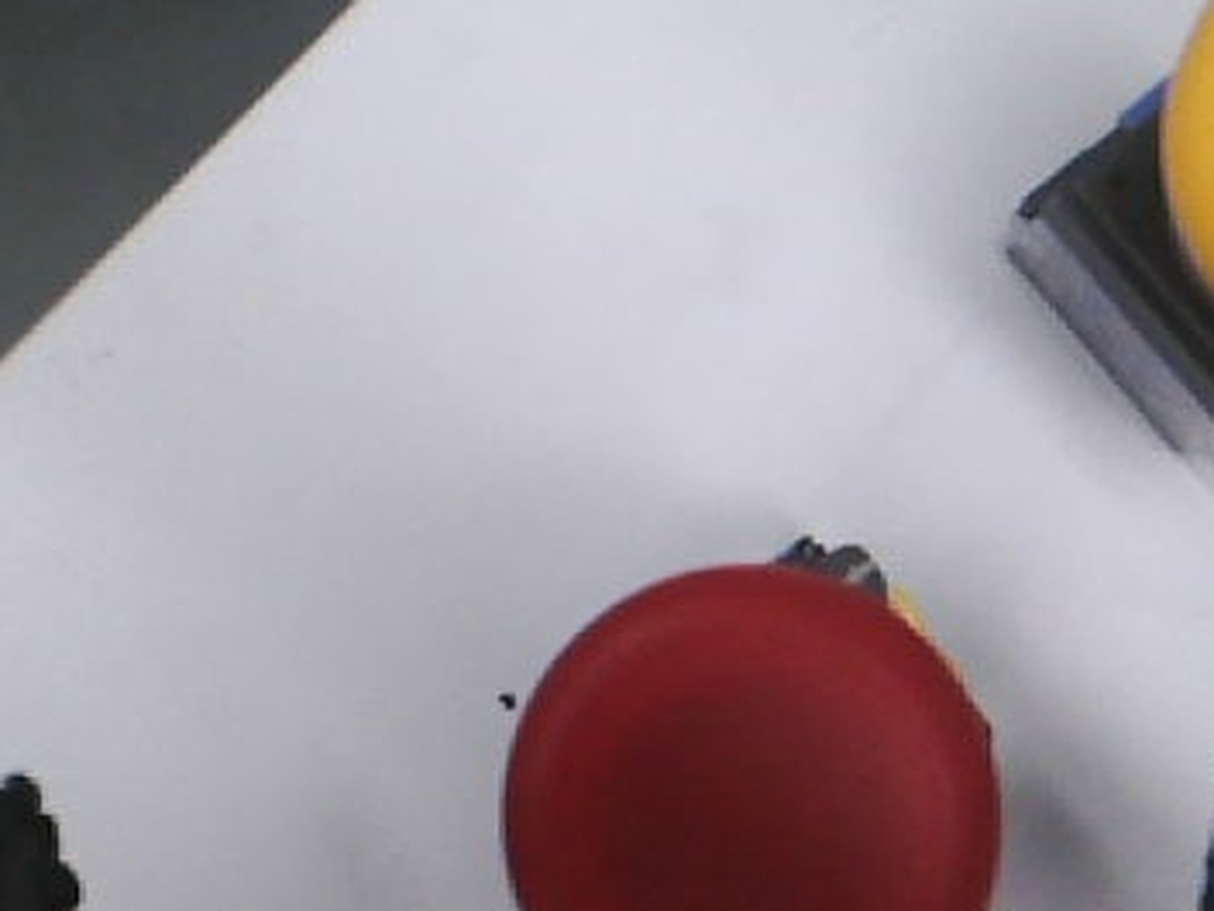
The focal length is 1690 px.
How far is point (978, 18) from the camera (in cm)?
20.6
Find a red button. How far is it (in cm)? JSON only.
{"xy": [748, 768], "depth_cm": 13.0}
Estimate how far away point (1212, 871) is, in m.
0.12
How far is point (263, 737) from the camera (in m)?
0.21
